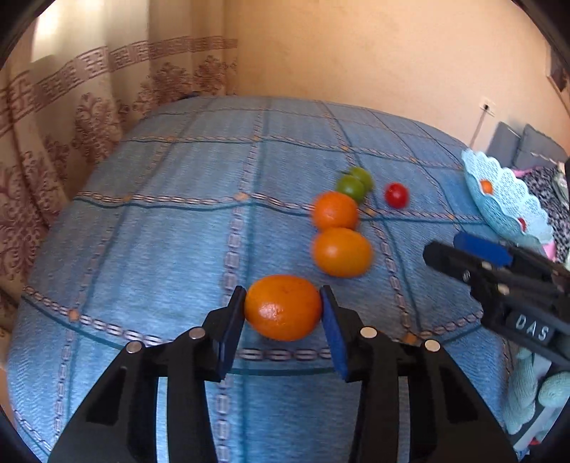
If the camera moved only as far as the orange fruit at (284, 309) is away, would it still fall short of the blue checked bedcover at (196, 208)? yes
Which way, left or right in the camera's view, would the red tomato at (396, 195) move if kicked on the side turned toward the orange fruit at (284, 309)? right
On a mirror-reversed display of this view, which side of the red tomato at (396, 195) would the orange fruit at (284, 309) show up on, left or right? right
If you read the image row by row starting at the top edge, which of the blue checked bedcover at (196, 208) or the orange fruit at (284, 309) comes up first? the blue checked bedcover
